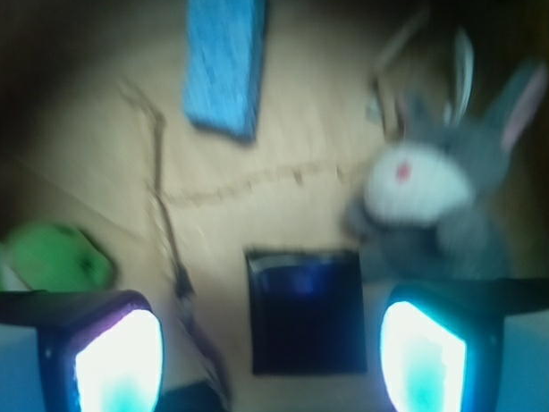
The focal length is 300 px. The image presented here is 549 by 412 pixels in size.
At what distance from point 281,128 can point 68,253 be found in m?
0.10

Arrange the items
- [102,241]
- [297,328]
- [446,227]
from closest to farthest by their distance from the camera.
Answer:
[446,227] < [297,328] < [102,241]

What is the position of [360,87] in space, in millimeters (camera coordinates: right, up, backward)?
(38, 52, -129)

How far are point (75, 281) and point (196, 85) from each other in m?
0.09

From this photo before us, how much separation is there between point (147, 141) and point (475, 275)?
0.13 m

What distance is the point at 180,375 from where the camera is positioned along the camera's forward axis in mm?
122

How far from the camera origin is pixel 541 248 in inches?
4.84

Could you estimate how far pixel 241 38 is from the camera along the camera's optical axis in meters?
0.12

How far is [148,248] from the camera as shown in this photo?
0.13 meters

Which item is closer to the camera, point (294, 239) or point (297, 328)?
point (297, 328)

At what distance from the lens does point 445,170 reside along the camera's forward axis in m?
0.08

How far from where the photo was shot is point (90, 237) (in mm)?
127

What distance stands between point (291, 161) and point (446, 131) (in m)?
0.06

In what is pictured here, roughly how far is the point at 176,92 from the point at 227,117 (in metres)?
0.04

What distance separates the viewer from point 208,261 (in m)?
0.13

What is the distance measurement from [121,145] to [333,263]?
106mm

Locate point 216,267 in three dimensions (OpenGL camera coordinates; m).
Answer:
(-0.025, -0.027, -0.127)

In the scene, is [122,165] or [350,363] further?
[122,165]

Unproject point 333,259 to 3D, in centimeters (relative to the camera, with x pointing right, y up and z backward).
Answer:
(2.1, -1.9, -10.7)

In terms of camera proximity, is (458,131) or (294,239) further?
(294,239)

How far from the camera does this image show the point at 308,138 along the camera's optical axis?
12.9 cm

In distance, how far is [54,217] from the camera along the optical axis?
127 mm

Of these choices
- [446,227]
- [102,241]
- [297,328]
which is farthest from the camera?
[102,241]
